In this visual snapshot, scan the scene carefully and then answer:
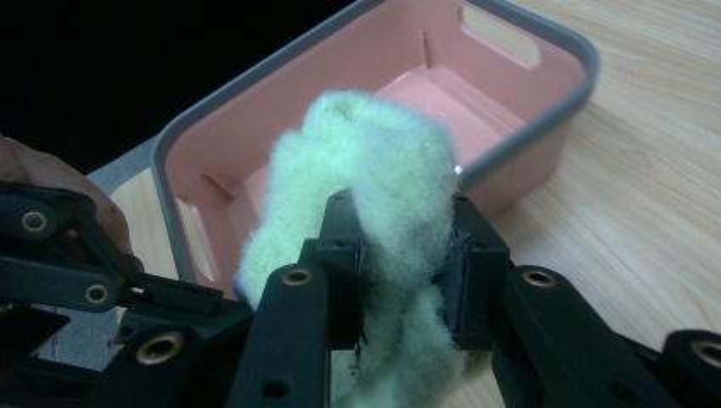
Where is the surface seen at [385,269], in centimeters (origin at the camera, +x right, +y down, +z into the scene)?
(0.6, 1.5, 8.5)

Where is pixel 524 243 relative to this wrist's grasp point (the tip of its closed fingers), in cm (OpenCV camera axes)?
(10.2, 2.1, 13.6)

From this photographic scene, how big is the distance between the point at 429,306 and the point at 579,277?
18.9 cm

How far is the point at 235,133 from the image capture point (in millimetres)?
318

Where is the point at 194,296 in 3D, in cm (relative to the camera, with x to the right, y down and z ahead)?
(-4.0, 2.2, 8.9)

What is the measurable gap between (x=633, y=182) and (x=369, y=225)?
247 mm

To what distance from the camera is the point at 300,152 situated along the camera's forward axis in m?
0.09

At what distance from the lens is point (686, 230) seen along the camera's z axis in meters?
0.22

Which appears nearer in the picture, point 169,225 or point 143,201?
point 169,225

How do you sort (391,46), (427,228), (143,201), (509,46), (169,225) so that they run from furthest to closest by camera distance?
(143,201) > (391,46) > (509,46) > (169,225) > (427,228)

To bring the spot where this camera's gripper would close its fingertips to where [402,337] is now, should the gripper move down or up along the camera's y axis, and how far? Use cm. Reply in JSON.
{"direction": "down", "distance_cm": 2.5}

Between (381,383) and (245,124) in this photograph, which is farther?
(245,124)

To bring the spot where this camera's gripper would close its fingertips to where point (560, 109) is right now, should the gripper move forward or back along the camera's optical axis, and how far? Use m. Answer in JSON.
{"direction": "forward", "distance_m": 0.078}

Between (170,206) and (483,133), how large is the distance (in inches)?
9.54

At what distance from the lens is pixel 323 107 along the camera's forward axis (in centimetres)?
9.3

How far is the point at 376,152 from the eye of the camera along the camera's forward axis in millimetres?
85

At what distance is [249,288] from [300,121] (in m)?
0.27

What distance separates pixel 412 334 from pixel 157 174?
9.50 inches

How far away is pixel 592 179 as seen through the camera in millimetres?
258

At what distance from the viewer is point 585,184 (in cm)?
25.8

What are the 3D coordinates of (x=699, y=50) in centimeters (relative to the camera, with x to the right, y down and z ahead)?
(26.5, -12.0, 28.8)

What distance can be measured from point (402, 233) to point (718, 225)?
24.8 cm

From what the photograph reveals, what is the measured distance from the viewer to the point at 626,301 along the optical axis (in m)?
0.21

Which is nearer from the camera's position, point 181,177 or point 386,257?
point 386,257

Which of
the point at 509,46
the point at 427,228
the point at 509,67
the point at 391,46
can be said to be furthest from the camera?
the point at 391,46

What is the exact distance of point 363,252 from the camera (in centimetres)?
8.3

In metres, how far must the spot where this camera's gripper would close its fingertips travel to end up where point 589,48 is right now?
0.18
